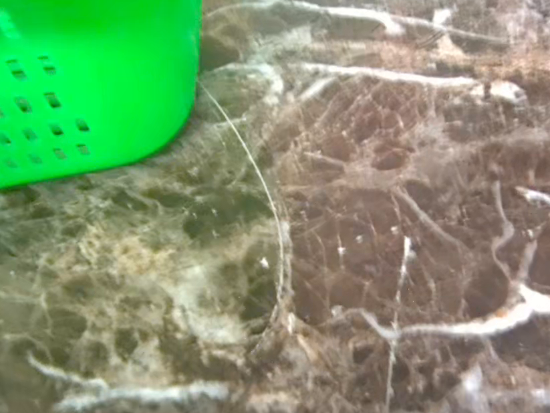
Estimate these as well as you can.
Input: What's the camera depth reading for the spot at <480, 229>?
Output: 164 millimetres
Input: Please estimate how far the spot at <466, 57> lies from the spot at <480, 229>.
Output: 96 millimetres
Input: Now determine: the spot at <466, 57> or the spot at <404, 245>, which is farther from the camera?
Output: the spot at <466, 57>
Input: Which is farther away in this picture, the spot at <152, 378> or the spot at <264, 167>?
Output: the spot at <264, 167>
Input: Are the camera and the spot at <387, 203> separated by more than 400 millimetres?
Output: no
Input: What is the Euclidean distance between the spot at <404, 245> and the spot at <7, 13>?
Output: 129 millimetres
